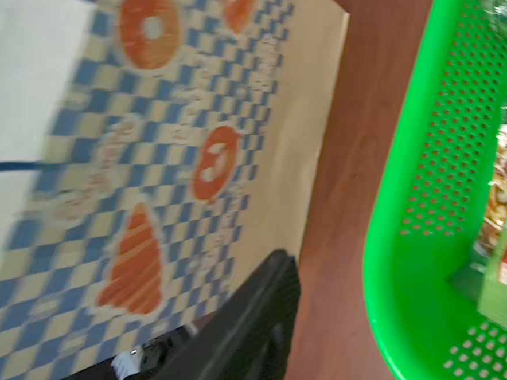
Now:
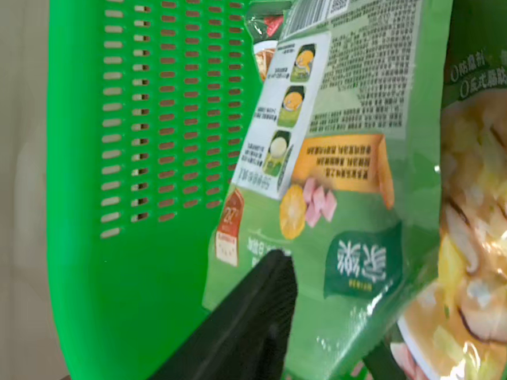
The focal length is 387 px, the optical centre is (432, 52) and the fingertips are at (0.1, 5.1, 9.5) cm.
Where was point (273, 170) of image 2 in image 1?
out of view
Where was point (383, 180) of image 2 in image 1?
out of view
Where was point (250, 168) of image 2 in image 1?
out of view
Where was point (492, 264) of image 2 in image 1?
out of view
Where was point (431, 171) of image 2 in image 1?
out of view
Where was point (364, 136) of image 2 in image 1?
out of view
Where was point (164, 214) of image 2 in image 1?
[426, 230]
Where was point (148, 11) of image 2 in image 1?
[456, 83]
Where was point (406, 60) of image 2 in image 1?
out of view
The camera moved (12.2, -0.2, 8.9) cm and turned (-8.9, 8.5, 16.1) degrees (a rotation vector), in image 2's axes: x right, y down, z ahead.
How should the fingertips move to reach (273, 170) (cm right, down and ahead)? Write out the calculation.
Same point in image 1: out of view, so can't triangulate
Depth ~ 14.3 cm
Right of the camera ~ -5.8 cm
Down from the camera ~ 4.1 cm
Offset = (right, down, depth) - fingertips = (-5.8, 4.1, 14.3) - (0.1, 5.1, 9.5) = (-5.9, -1.0, 4.8) cm
If I closed now, would that point be between the fingertips? no
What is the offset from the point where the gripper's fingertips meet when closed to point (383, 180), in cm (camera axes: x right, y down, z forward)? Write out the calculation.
Same point in image 1: out of view, so can't triangulate
Depth ~ 10.5 cm
Right of the camera ~ -1.3 cm
Down from the camera ~ 3.2 cm
Offset = (right, down, depth) - fingertips = (-1.3, 3.2, 10.5) - (0.1, 5.1, 9.5) = (-1.4, -1.9, 1.0) cm
If I closed now, would that point be between the fingertips? no
